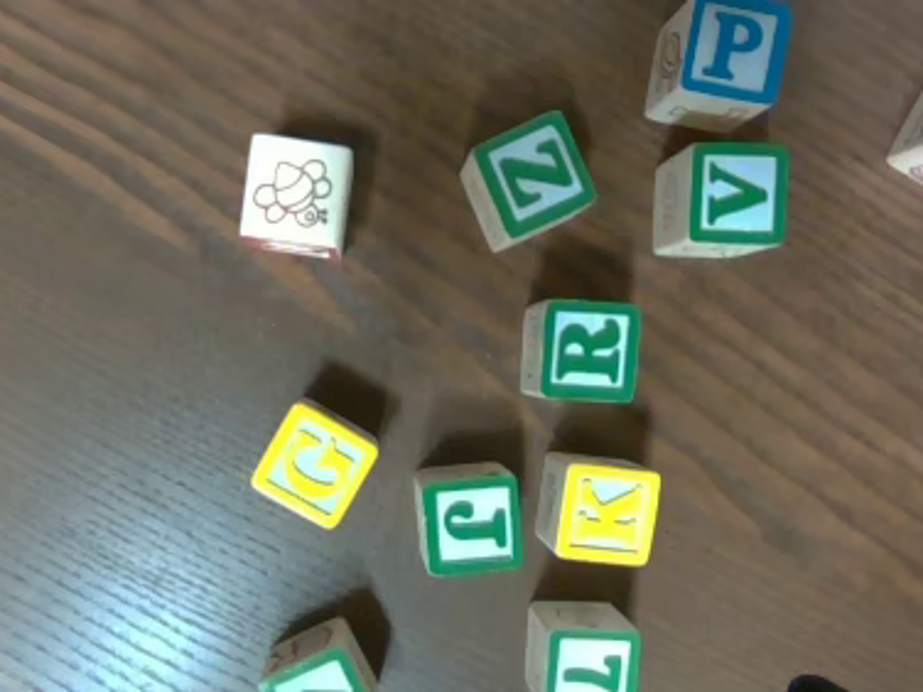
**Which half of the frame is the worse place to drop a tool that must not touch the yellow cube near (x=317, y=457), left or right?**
left

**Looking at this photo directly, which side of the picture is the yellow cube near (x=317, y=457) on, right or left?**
left

